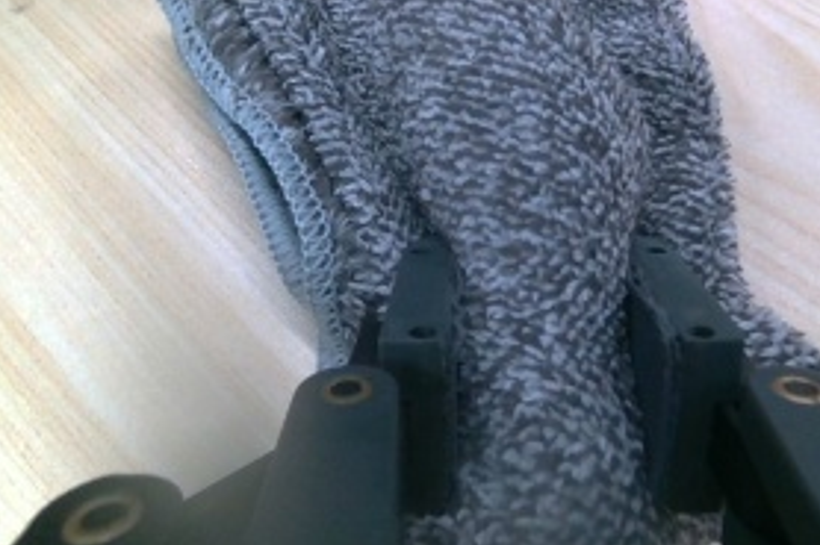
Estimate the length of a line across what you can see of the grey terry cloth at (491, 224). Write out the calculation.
True size ≈ 7.5 cm
Opposite edges: (304, 300), (717, 133)
Apparent size = √((717 − 304)² + (300 − 133)²) = 445 px
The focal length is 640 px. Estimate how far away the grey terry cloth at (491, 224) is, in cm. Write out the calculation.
Depth = focal length × true size / apparent size = 640 × 7.5 / 445 = 10.8 cm
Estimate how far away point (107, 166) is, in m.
0.135
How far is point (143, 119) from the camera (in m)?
0.140
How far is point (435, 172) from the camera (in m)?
0.095
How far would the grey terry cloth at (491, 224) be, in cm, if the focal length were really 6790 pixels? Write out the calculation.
Depth = focal length × true size / apparent size = 6790 × 7.5 / 445 = 114.4 cm
